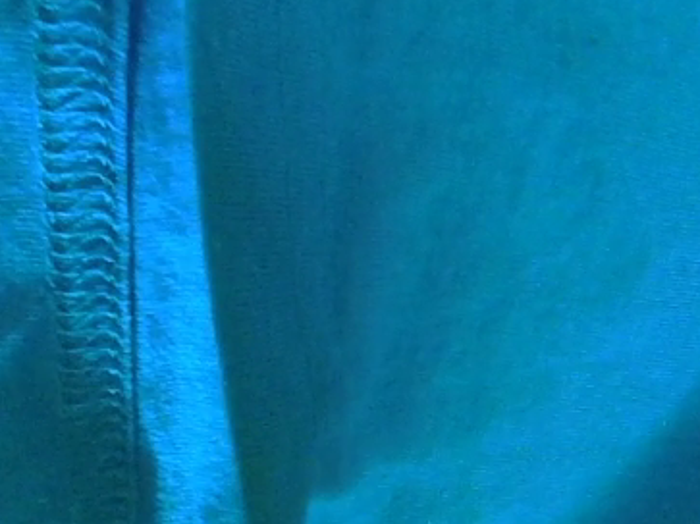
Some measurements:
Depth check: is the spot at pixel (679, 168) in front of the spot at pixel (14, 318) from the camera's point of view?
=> nope
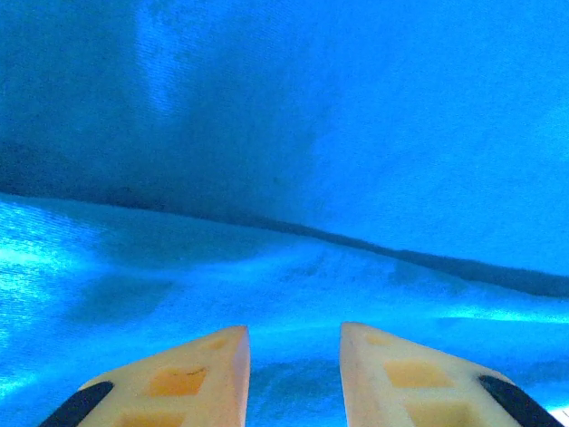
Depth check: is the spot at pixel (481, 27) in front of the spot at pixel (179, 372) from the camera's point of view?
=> nope
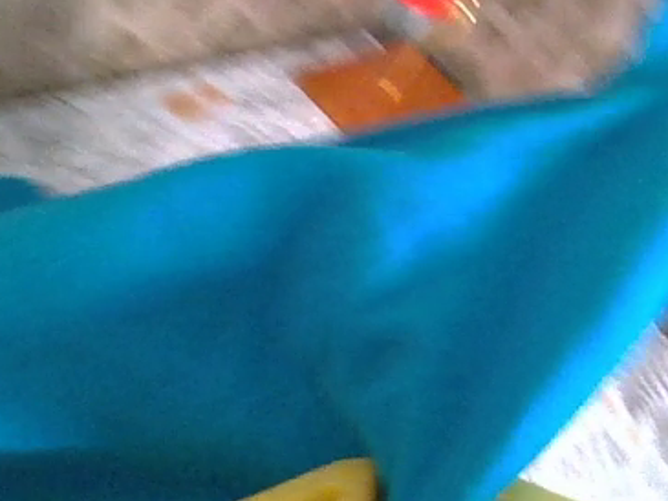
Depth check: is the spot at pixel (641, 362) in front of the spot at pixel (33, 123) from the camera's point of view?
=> nope
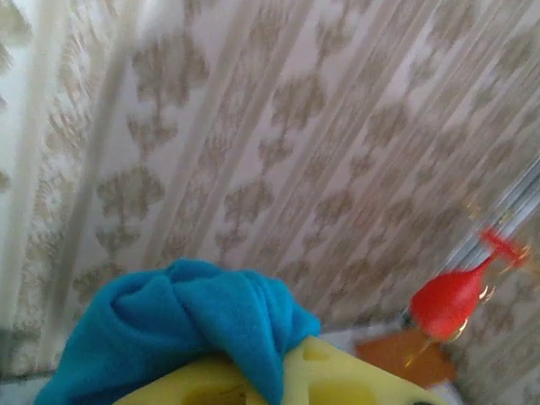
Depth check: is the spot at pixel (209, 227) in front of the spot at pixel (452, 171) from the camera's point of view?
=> yep
